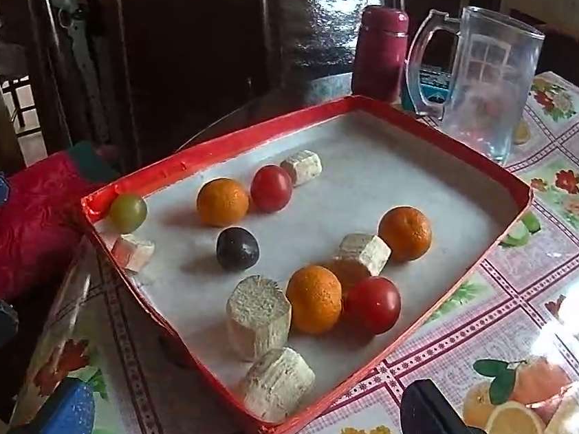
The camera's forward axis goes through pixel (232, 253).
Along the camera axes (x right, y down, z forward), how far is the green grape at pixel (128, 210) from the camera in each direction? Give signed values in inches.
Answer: (-3.1, -1.5, 10.9)
